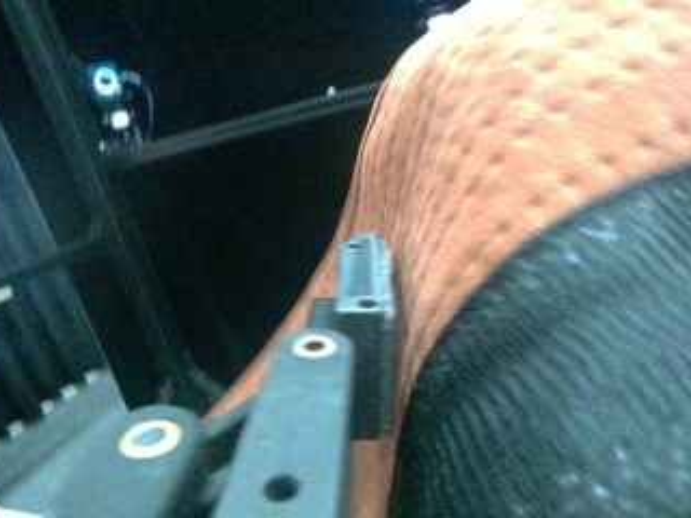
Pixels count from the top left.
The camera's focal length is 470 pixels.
**Question:** The orange-brown dotted fabric at (571, 141) closer than 4 centimetres to the lens? (Y/N)
**Answer:** N

**Question:** The spot at pixel (16, 389) closer than 350 centimetres to the lens? (Y/N)
**Answer:** Y

**Question:** The spot at pixel (87, 372) closer than 400 centimetres to the lens? (Y/N)
**Answer:** Y

**Question:** The spot at pixel (234, 134) closer than 50 centimetres to the lens? (Y/N)
**Answer:** N

**Question:** The spot at pixel (312, 85) closer than 170 centimetres to the lens? (Y/N)
**Answer:** Y

**Question:** The spot at pixel (642, 169) closer than 4 centimetres to the lens? (Y/N)
**Answer:** N

**Question:** How much is the distance from the orange-brown dotted fabric at (571, 141) to the spot at pixel (312, 85)? Reply in plain English.
**Answer:** Just about 117.8 centimetres.

